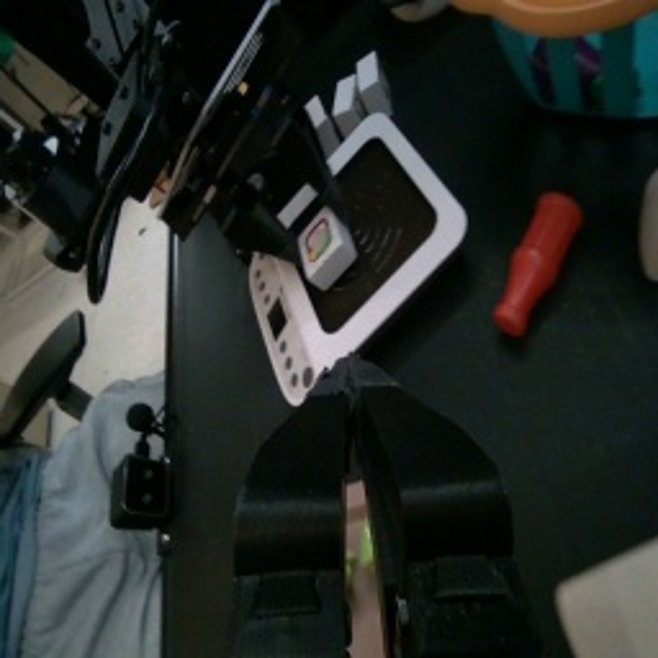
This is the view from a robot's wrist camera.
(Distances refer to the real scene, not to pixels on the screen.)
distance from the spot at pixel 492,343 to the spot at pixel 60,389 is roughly 91.0 cm
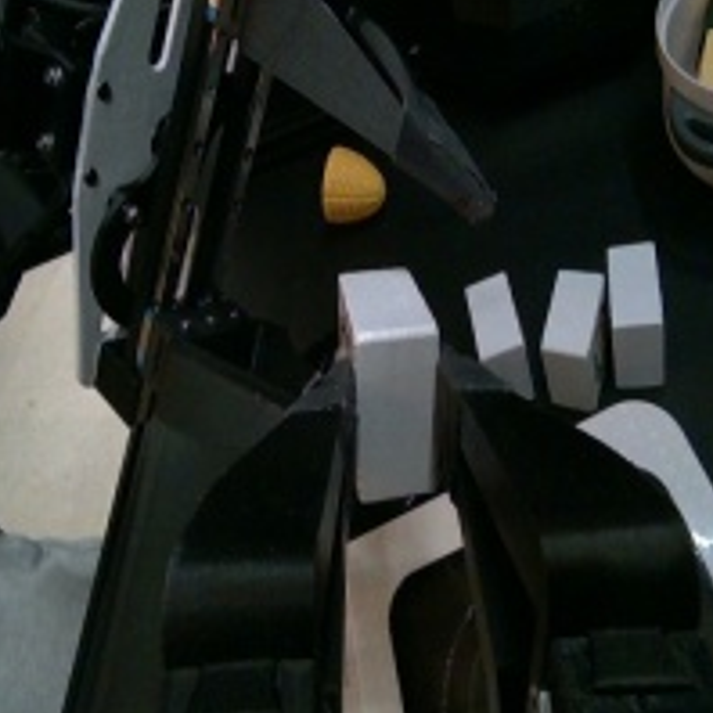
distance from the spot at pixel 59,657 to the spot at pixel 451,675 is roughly 40.6 cm
